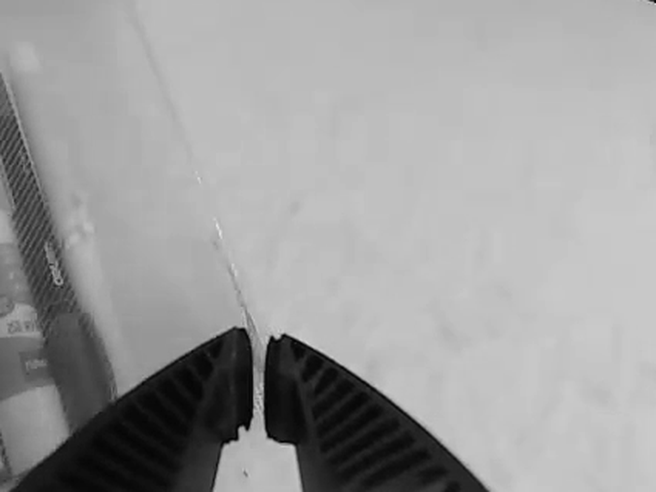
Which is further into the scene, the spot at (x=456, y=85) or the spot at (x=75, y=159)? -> the spot at (x=456, y=85)
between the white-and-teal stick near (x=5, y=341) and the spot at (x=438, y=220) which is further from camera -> the spot at (x=438, y=220)
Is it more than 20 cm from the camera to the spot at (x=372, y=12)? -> yes
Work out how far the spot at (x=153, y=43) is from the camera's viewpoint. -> 35.2 cm
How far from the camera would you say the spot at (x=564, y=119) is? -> 37.2 cm
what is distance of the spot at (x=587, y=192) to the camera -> 34.3 cm
